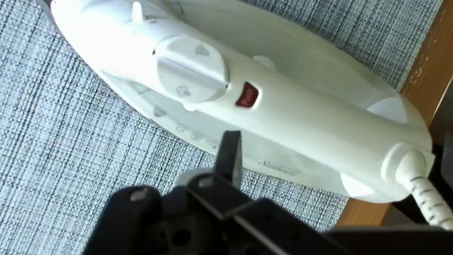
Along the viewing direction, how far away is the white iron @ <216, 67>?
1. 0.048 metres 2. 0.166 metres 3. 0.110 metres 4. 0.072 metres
2. 0.166 metres
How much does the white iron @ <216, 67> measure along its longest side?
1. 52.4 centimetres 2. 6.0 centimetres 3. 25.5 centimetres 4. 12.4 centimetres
3. 25.5 centimetres
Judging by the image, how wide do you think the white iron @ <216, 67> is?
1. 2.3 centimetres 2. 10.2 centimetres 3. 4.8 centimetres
2. 10.2 centimetres
